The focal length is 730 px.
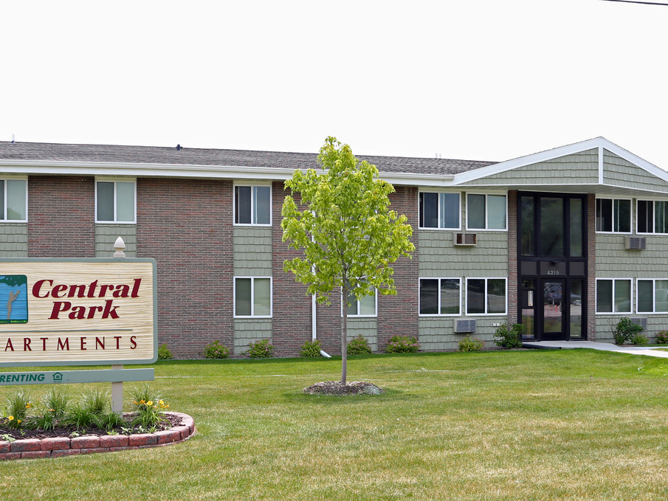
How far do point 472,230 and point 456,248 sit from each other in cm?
79

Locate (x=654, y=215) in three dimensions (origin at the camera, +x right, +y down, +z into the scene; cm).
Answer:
(1066, -115, 2435)

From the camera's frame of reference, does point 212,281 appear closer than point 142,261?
No

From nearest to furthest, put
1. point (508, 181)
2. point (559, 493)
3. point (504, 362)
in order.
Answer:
point (559, 493) < point (504, 362) < point (508, 181)

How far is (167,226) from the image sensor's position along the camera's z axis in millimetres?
20213

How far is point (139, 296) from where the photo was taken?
29.3 feet

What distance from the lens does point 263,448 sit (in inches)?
303

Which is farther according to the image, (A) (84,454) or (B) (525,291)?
(B) (525,291)

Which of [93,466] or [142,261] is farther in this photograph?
[142,261]

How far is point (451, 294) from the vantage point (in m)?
22.3

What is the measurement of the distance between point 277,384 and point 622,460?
24.9 feet

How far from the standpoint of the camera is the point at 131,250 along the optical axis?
19969 mm

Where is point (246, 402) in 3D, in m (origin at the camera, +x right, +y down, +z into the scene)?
(-1.33, 2.30, 11.09)

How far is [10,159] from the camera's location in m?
19.2

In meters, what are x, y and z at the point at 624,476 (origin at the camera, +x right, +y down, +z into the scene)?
(2.60, 2.02, 6.54)

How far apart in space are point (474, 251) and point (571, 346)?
405 centimetres

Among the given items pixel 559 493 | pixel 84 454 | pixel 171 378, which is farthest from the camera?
pixel 171 378

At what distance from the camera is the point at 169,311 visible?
20057 mm

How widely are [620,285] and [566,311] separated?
2073mm

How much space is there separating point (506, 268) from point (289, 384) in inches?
442

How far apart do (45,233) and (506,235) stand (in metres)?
13.5

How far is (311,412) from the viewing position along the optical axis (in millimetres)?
10010

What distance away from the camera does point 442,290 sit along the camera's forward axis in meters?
22.2
